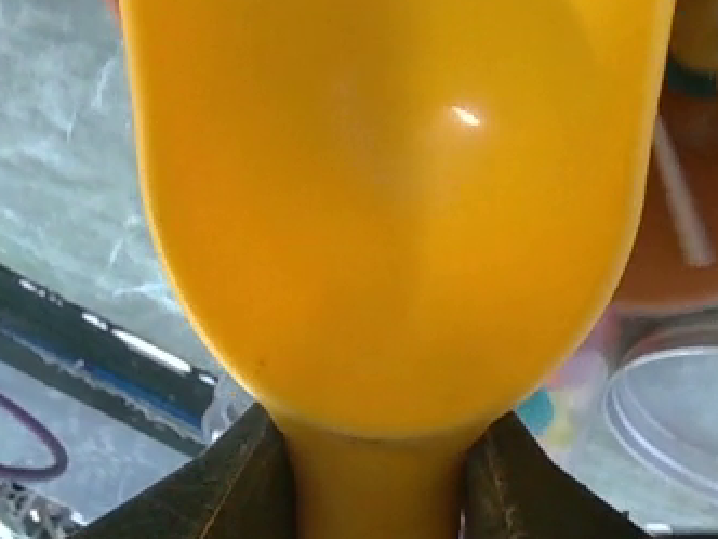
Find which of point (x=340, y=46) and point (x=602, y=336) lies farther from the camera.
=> Point (x=602, y=336)
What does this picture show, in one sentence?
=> A gripper's dark fingers hold a shiny yellow-orange scoop-like object up close, with various items blurred behind it.
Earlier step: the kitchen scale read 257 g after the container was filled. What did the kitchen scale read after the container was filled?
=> 257 g
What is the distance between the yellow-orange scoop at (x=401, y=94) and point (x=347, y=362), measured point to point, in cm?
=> About 3.5 cm
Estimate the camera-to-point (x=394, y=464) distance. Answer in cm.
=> About 12.0 cm
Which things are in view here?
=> A yellow-orange scoop-like object, dark gripper fingers, a purple loop, a dark strip with a blue line, a pale stick-like shape, pastel spots and a clear round object.
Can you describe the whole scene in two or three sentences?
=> A glossy yellow-orange scoop-like object fills the middle of the view, with its narrow end between two dark gripper fingers. Behind it on the left are a pale grey, streaky surface, a dark strip with a blue line and a purple loop. On the right are an orange-brown area with a pale stick-like shape, some pastel-coloured spots and a clear round object.
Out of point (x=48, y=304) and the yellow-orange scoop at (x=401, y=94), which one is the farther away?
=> Point (x=48, y=304)
